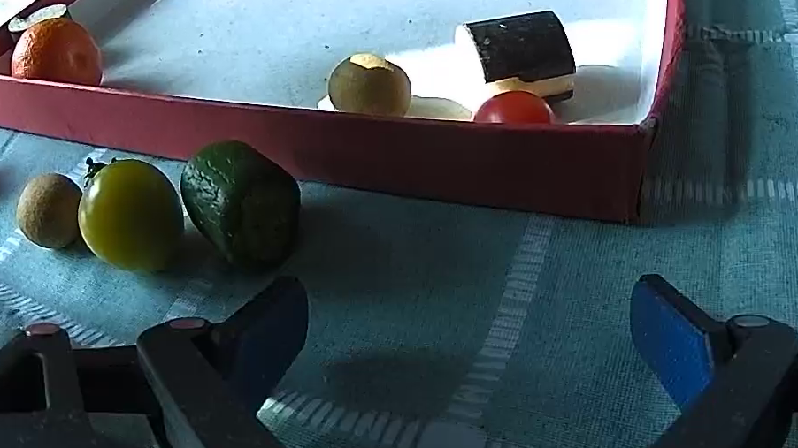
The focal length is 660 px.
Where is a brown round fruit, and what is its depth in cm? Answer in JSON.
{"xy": [370, 88], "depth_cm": 22.2}
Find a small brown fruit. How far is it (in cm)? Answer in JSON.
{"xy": [48, 208], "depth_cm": 18.9}
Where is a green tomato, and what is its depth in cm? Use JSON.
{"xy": [128, 213], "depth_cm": 17.4}
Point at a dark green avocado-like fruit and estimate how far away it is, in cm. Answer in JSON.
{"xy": [241, 205], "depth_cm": 17.5}
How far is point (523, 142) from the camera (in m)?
0.180
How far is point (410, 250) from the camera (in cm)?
19.0
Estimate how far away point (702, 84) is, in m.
0.246
